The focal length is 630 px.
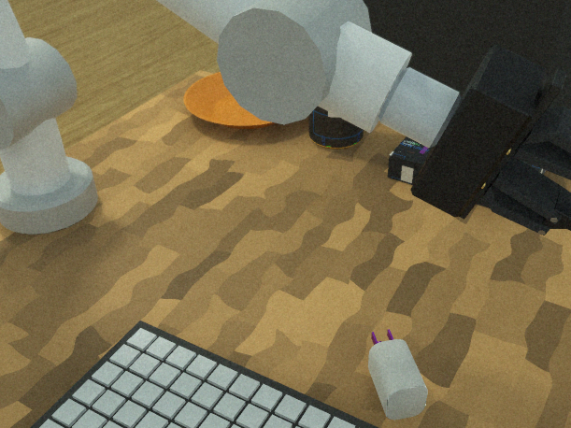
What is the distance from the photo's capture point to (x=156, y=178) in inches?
27.61

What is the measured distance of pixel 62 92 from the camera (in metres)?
0.588

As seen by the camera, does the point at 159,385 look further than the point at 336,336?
No

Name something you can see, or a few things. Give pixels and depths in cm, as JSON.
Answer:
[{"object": "plug", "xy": [396, 378], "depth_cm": 43.0}]

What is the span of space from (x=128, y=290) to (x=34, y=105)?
0.183m

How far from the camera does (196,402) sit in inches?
17.43

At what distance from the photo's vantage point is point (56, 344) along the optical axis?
51.1cm

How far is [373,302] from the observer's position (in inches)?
21.17

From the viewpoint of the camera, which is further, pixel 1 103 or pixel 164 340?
pixel 1 103

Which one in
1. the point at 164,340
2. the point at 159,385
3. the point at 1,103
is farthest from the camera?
the point at 1,103

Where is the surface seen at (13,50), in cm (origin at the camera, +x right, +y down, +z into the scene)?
(-23.4, -14.1, 55.0)

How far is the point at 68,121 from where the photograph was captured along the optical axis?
9.097 feet

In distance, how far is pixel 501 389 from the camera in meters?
0.461

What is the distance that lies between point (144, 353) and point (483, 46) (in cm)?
136.2

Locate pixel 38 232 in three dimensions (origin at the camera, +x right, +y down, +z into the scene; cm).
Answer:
(-24.0, 1.8, 62.1)

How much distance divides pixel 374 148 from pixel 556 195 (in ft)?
1.144

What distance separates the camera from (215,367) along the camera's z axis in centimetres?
46.9

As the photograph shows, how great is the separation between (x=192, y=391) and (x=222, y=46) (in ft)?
0.783
